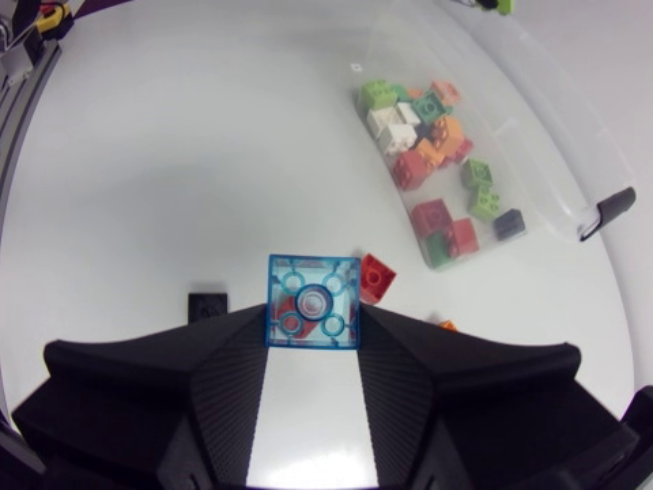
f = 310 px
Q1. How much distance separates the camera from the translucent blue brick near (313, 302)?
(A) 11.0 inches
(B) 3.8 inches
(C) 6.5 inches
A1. (B) 3.8 inches

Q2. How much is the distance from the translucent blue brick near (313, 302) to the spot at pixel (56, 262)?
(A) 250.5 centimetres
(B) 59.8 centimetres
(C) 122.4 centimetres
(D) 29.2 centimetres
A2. (D) 29.2 centimetres

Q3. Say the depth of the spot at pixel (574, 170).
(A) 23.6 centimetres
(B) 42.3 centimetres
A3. (A) 23.6 centimetres

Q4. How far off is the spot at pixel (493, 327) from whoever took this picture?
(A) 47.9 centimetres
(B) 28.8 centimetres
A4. (B) 28.8 centimetres

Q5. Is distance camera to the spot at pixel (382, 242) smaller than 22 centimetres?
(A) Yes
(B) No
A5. (B) No

